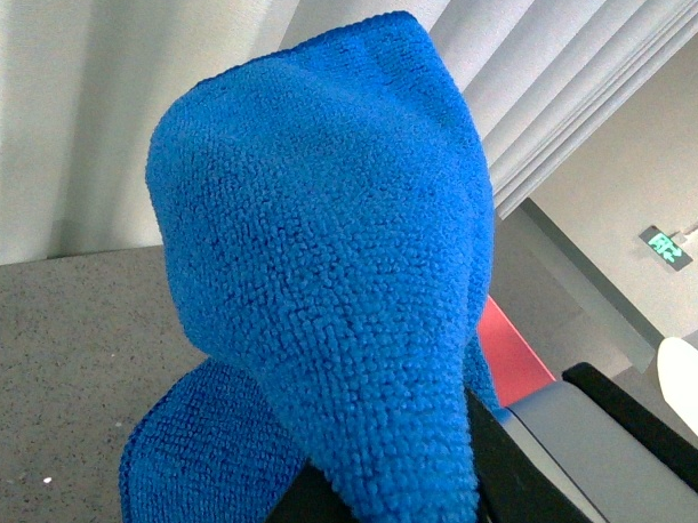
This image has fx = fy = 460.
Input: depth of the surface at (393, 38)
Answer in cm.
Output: 14.1cm
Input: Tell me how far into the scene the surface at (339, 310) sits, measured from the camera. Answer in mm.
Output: 69mm
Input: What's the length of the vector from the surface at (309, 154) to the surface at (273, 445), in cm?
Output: 6.6cm
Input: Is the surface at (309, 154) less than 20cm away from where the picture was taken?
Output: yes
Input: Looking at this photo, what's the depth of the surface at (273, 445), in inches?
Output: 4.1in
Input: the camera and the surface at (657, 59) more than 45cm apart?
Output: yes
